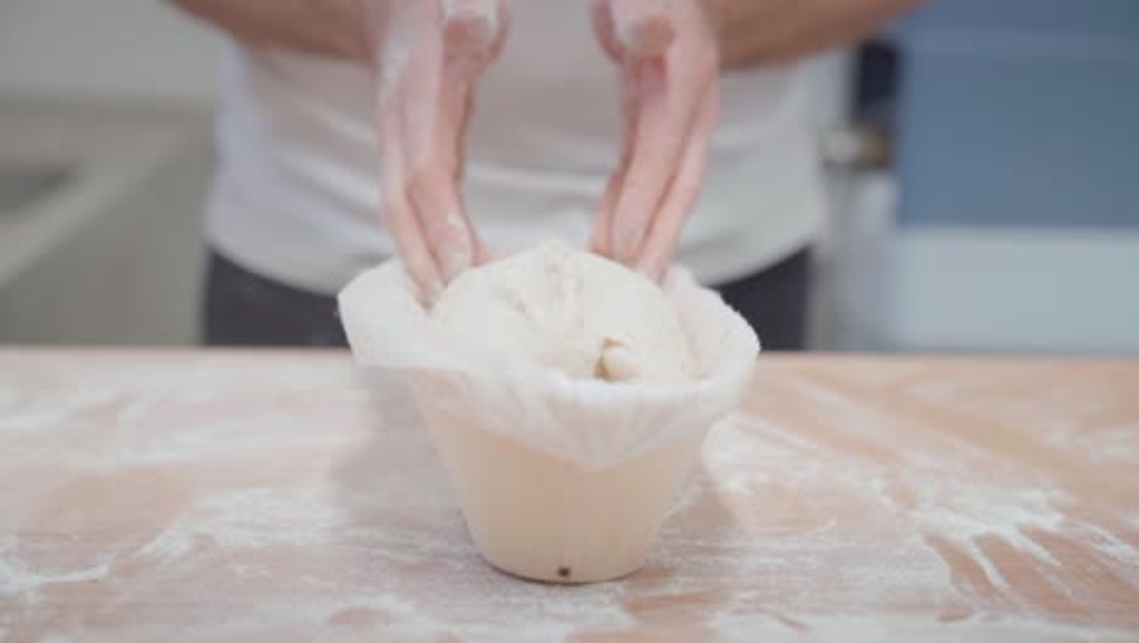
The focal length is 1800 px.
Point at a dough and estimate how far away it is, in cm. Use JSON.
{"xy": [570, 315], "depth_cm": 90.2}
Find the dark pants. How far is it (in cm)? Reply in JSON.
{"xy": [322, 325], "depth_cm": 133.1}
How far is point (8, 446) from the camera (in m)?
1.056
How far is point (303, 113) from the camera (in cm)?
129.0
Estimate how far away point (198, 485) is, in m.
1.005
